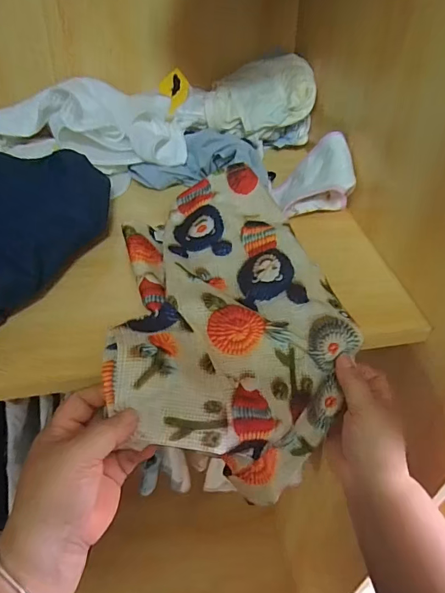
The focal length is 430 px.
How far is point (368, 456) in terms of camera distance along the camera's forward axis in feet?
1.160

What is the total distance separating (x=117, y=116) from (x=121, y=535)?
107.8cm

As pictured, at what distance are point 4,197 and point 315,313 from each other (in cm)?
36.8

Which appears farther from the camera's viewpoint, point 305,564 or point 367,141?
point 305,564

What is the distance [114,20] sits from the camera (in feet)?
2.126

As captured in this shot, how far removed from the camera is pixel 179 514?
4.089ft

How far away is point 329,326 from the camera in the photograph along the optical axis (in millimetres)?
403

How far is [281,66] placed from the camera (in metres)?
0.656

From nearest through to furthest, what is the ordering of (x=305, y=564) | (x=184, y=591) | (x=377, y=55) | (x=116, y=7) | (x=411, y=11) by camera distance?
(x=411, y=11) < (x=377, y=55) < (x=116, y=7) < (x=305, y=564) < (x=184, y=591)

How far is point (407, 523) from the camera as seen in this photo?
329 mm

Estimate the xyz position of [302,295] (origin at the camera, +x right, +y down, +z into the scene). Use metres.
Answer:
(0.079, -0.001, 0.422)

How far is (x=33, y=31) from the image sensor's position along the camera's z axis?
2.074 feet

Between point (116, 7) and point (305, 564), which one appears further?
point (305, 564)

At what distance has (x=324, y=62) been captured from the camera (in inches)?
23.57

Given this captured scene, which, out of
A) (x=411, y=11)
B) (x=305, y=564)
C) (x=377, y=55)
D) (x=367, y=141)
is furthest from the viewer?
(x=305, y=564)

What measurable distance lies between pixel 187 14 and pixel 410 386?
614mm

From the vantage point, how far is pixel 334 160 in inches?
20.54

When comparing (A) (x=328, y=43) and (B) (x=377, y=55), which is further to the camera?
(A) (x=328, y=43)

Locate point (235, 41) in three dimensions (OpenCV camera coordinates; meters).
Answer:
(0.021, -0.404, 0.684)

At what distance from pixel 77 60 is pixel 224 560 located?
1.284m

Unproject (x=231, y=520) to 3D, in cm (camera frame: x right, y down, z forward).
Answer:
(2.7, 65.5, 126.4)

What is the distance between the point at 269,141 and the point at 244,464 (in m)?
0.498

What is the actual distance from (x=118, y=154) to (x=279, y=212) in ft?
0.913
